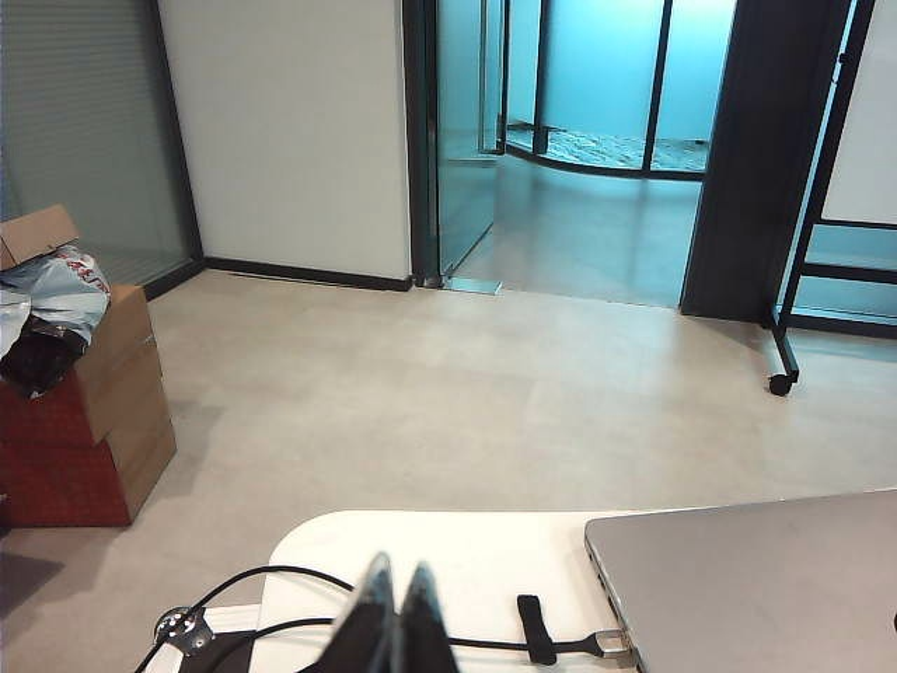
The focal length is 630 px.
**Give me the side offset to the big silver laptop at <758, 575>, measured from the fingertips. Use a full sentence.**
To line the gripper up with the big silver laptop at <758, 575>, it needs to move 7.2in right.

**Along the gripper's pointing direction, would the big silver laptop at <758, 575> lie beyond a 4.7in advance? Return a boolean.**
true

